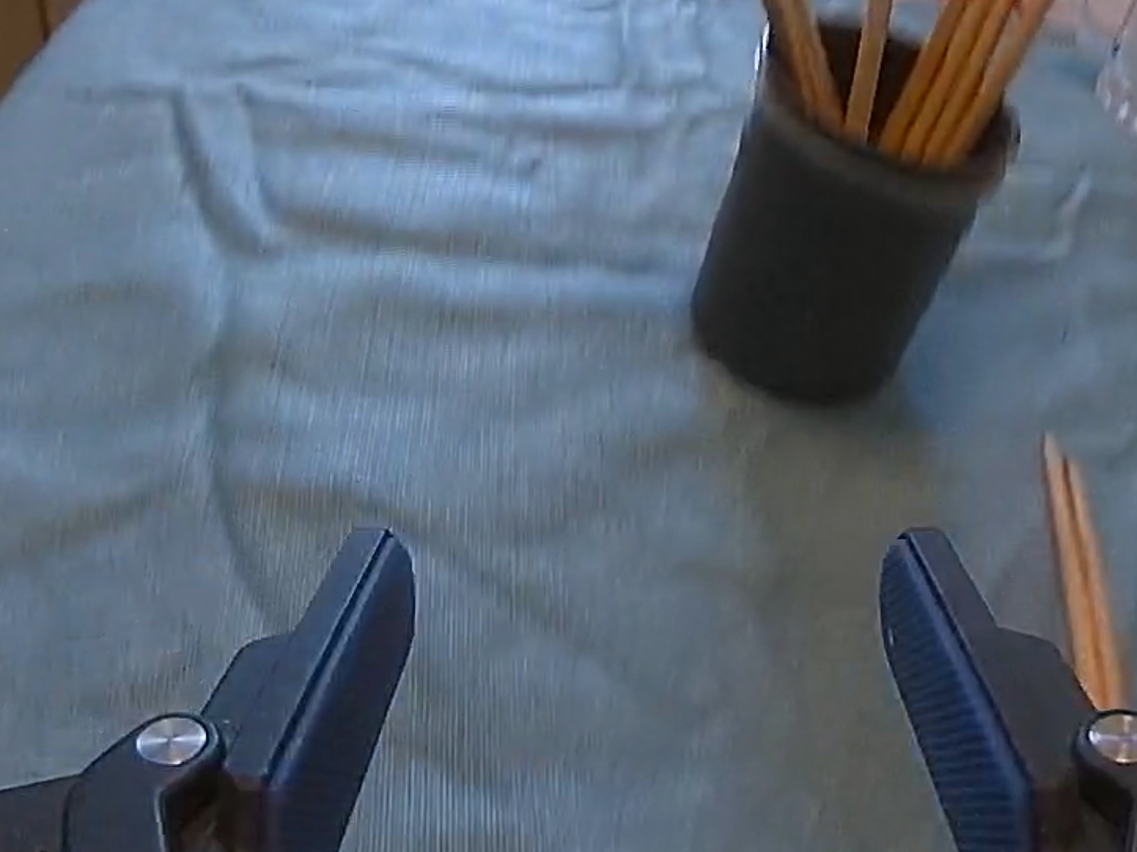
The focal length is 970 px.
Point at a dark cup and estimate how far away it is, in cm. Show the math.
Position in the image: (827, 253)
Opposite edges: (722, 200), (945, 268)
Span in pixels = √((945 - 722)² + (268 - 200)²) = 233 px
Physical span ≈ 7.0 cm
Distance = focal length × physical span / span in pixels = 970 × 7.0 / 233 = 29.1 cm
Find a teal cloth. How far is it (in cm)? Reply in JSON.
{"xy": [329, 233], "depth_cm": 32.9}
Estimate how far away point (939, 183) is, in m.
0.254
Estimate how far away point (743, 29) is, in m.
0.517
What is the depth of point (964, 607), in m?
0.099
